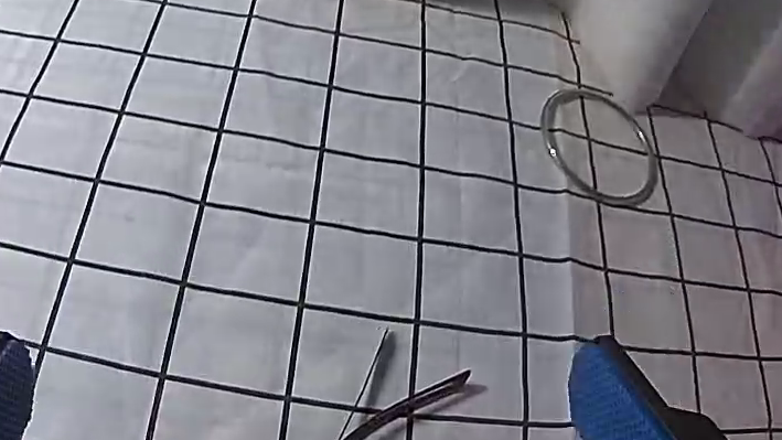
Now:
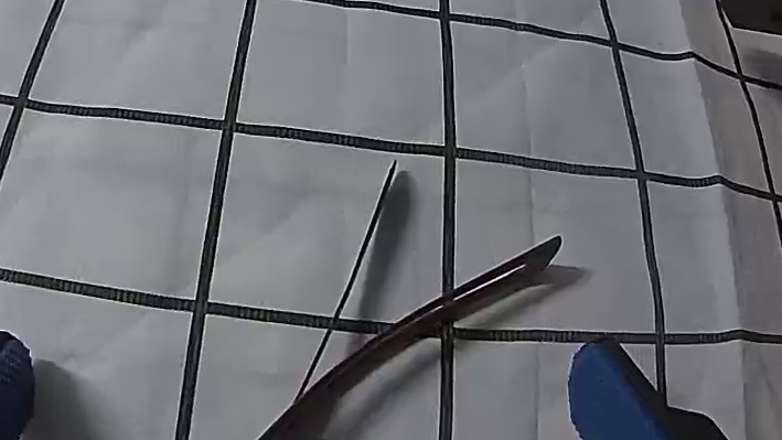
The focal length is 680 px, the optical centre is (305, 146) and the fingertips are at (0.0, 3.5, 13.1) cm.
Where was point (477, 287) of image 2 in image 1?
[427, 392]
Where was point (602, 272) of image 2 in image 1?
[495, 389]
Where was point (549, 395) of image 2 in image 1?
out of view
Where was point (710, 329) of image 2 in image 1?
[558, 423]
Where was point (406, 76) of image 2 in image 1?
[396, 278]
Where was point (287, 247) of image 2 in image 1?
[330, 371]
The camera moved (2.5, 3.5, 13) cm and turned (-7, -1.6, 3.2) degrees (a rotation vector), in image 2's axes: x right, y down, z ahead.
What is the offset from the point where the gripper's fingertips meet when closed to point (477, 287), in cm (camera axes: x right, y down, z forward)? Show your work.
Same point in image 1: (427, 392)
Lens distortion: too large to triangulate
Depth: about 12.4 cm
Right of the camera: about 3.3 cm
Down from the camera: about 2.7 cm
Offset = (right, down, depth) - fingertips = (3.3, 2.7, 12.4) - (0.0, 3.5, 13.1) = (3.3, -0.8, -0.7) cm
Would the fingertips close on that exact spot? maybe
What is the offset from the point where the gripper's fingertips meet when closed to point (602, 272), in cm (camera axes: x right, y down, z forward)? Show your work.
Same point in image 1: (495, 389)
Lens distortion: large, but it mostly cancels out here
With the camera's turn undone = (495, 389) rotated by (7, 1.6, -3.2) degrees = (519, 289)
Disparity in x = 519 - 602 = -83 px
Pixels from centre = 519 - 305 = 214 px
Depth = (focal length * move right - pixels from centre * move ahead) / disparity = (680 * 2.5 - 214 * 13) / (-83) = (1700 - 2782) / (-83) = -1082 / (-83) = 13.0 cm
Right of the camera: about 6.2 cm
Down from the camera: about 2.6 cm
Offset = (right, down, depth) - fingertips = (6.2, 2.6, 13.0) - (0.0, 3.5, 13.1) = (6.2, -0.9, -0.1) cm
Would the fingertips close on that exact spot? no
